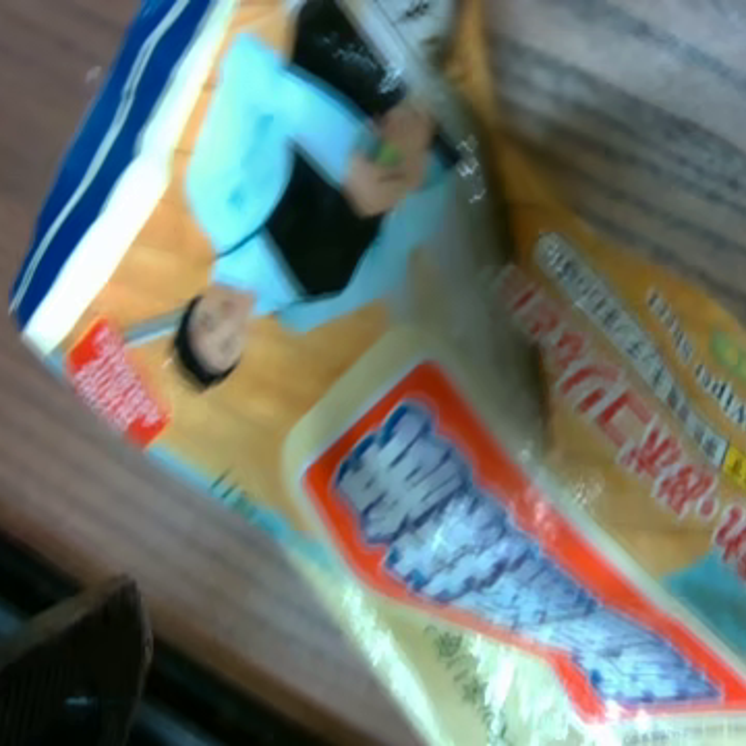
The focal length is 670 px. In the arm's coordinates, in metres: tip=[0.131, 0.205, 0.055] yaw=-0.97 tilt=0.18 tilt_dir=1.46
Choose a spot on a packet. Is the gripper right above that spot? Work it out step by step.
Packet: at (517, 496)
Spot straight below the gripper: (493, 494)
Error right in the picture: about 0.004 m
Error up in the picture: about -0.001 m
Picture right, in the arm's axes = (cos(yaw), sin(yaw)) = (cos(-0.97), sin(-0.97)) = (0.565, -0.825)
Picture up, in the arm's axes = (-sin(yaw), cos(yaw)) = (0.825, 0.565)
Move = error right * picture right + error up * picture up = 0.004 * (0.565, -0.825) + (-0.001) * (0.825, 0.565) = (0.001, -0.004) m
Goal = tip + move = (0.131, 0.205) + (0.001, -0.004) = (0.132, 0.201) m
Distance to move = sqrt(0.001^2 + (-0.004)^2) = 0.004 m
Lined up (within 0.02 m)? 0.004 < 0.02, so yes
